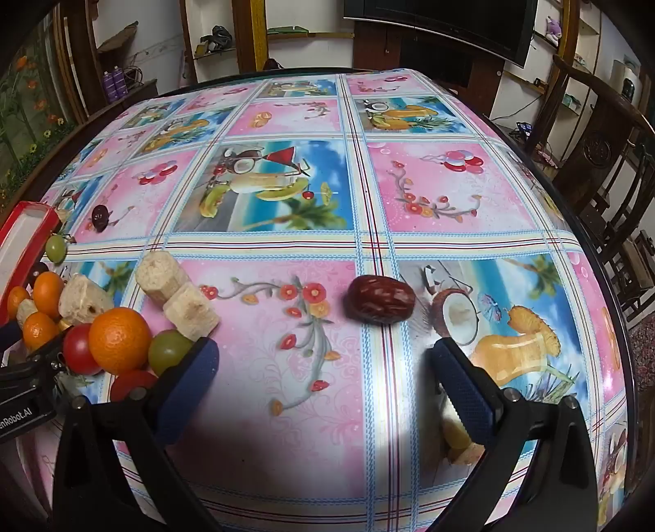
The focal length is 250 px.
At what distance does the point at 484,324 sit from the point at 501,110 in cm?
207.1

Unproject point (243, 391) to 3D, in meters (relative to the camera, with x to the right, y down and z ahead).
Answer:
(-0.036, 0.054, 0.100)

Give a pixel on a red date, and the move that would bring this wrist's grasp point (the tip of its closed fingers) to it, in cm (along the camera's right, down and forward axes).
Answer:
(380, 299), offset (2.4, -2.3, -2.0)

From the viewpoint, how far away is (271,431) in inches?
3.53

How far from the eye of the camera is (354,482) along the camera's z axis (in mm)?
76

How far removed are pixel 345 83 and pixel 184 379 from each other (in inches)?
18.42

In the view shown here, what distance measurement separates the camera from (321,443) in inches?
3.43

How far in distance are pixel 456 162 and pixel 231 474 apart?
269 millimetres

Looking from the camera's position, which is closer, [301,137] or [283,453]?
[283,453]

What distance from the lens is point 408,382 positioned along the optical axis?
102mm

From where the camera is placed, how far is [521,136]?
1173mm

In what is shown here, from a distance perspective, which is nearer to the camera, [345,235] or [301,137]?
[345,235]

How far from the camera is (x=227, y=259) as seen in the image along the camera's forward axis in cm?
14.0

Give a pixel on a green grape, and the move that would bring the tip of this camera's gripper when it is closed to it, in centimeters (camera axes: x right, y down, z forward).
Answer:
[168, 348], offset (-6.7, -0.3, -4.0)

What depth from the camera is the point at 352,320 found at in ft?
0.39

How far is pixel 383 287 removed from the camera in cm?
11.1

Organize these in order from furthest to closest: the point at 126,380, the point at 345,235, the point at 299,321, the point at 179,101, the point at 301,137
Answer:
the point at 179,101 → the point at 301,137 → the point at 345,235 → the point at 299,321 → the point at 126,380

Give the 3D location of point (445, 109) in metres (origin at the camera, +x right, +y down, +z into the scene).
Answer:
(0.159, -0.211, 0.255)

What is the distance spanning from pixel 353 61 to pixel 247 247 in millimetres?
1530
